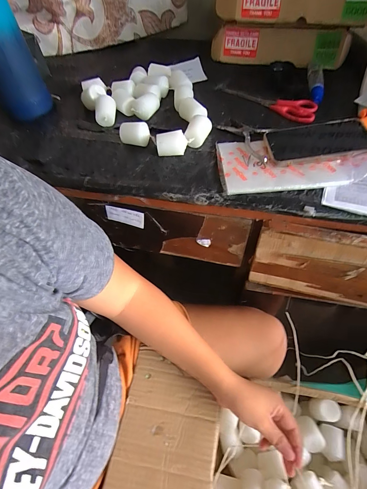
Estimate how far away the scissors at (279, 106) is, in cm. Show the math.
Opposite edges: (222, 90), (316, 103)
Physical size across the line of sight: about 19.2 cm
Size in pixels = sqrt((316 - 222)^2 + (103 - 90)^2) = 95 px
Focal length: about 260 px
Distance = focal length * physical size / size in pixels = 260 * 19.2 / 95 = 52.5 cm
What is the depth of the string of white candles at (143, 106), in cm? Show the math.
Opposite edges: (85, 107), (205, 107)
Physical size across the line of sight: about 23.1 cm
Size in pixels = 205 - 85 = 120 px
Distance = focal length * physical size / size in pixels = 260 * 23.1 / 120 = 50.0 cm
